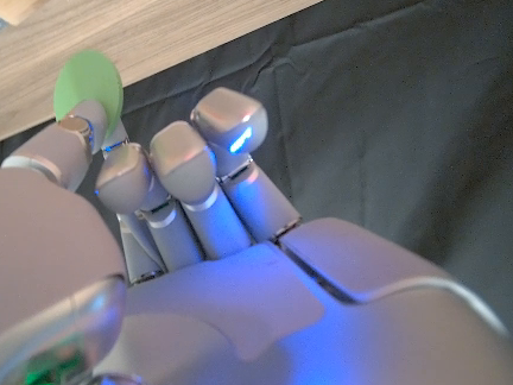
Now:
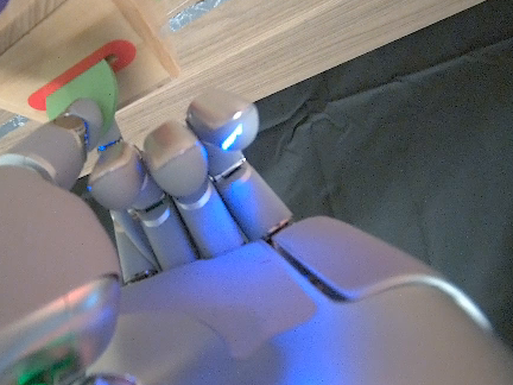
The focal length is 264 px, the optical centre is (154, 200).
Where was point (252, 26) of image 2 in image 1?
out of view
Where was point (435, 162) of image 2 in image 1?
[381, 108]
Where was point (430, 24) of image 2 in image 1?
out of view
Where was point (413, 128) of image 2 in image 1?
[366, 75]
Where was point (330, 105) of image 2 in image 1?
[294, 49]
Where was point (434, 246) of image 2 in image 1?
[369, 186]
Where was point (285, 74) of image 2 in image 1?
[250, 12]
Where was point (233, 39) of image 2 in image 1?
out of view
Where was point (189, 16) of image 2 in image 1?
out of view
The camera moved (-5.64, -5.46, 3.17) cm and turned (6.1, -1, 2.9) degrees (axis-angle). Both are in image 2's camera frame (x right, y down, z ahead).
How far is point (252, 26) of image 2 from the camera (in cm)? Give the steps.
Match in image 1: out of view, so can't triangulate
Depth ≈ 28.2 cm
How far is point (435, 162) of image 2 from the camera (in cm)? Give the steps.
Match in image 1: (381, 108)
Lens distortion: small, but non-square pixels can throw off triangulation
Depth ≈ 38.9 cm
